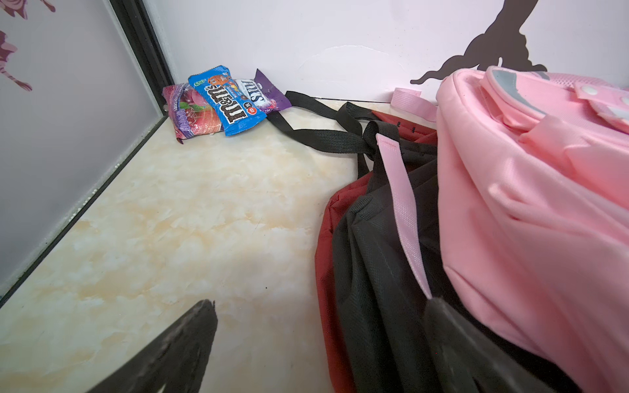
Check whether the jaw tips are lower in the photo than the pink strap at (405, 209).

yes

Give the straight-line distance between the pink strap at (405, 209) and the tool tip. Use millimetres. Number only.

92

